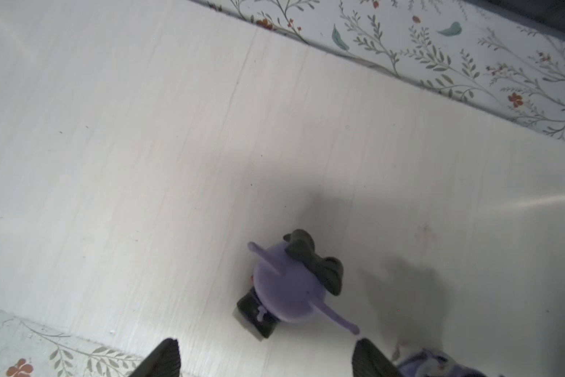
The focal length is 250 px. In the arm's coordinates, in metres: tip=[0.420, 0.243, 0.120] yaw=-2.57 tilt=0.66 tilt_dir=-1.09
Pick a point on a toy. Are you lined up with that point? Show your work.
Toy: pixel (293, 277)
Spot straight below the gripper: (261, 332)
Offset right in the image ≈ 0.012 m
Offset up in the image ≈ 0.027 m
Image right, in the arm's axes = (cos(yaw), sin(yaw)) = (cos(-2.57), sin(-2.57)) = (-0.841, -0.541)
Image up, in the arm's axes = (-sin(yaw), cos(yaw)) = (0.541, -0.841)
Move = offset right × image right + offset up × image up = 0.012 × (-0.841, -0.541) + 0.027 × (0.541, -0.841) = (0.005, -0.029) m
New position = tip + move = (0.420, 0.243) + (0.005, -0.029) = (0.425, 0.214) m
Length of the move = √(0.005² + (-0.029)²) = 0.029 m
Lined up (within 0.02 m)? 0.029 ≥ 0.02, so no
